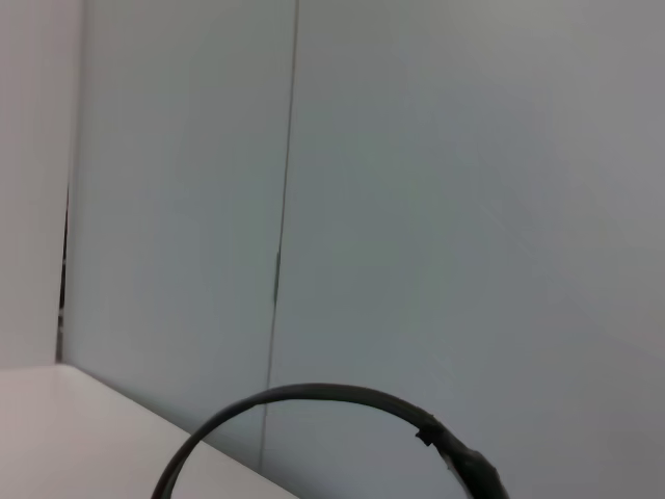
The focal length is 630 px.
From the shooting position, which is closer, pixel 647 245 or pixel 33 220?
pixel 647 245

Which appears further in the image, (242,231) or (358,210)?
(242,231)

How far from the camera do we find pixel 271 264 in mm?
568

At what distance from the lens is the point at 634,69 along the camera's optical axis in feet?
1.171

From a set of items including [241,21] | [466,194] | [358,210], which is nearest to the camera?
[466,194]

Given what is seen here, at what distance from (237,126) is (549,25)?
0.305m

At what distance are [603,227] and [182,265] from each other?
429 mm

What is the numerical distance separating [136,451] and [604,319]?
1.407 feet

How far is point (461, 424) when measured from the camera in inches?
17.17

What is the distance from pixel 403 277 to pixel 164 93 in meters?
0.359

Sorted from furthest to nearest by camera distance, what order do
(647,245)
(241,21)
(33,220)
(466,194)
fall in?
(33,220)
(241,21)
(466,194)
(647,245)

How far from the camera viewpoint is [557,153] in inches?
15.25

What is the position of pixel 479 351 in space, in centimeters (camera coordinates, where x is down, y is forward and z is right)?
(6.8, 42.6, 9.5)

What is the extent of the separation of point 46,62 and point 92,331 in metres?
0.324

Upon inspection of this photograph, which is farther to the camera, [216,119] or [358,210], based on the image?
[216,119]

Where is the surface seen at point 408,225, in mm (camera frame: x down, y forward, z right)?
(-19, 465, 51)

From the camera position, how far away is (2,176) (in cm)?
73.2

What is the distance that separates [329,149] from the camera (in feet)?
1.698

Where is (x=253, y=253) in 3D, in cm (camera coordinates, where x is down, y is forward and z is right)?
(0.2, 58.5, -8.1)

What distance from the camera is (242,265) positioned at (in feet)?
1.950

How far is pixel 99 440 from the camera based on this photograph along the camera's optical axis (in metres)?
0.601

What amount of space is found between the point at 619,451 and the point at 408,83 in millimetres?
280

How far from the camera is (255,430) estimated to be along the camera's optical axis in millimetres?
588
